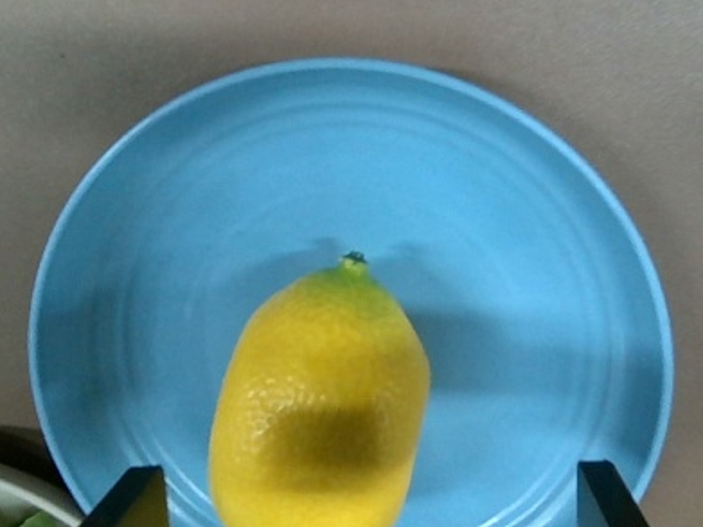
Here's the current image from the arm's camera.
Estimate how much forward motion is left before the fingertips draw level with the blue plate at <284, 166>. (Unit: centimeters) about 6.2cm
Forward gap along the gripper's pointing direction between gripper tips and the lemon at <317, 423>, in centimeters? about 1.3cm
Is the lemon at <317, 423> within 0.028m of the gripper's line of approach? yep
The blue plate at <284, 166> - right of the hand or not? nope
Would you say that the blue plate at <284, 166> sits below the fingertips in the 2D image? nope
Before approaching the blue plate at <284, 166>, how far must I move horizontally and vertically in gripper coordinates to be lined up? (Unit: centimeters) left 3.0cm, then up 6.9cm
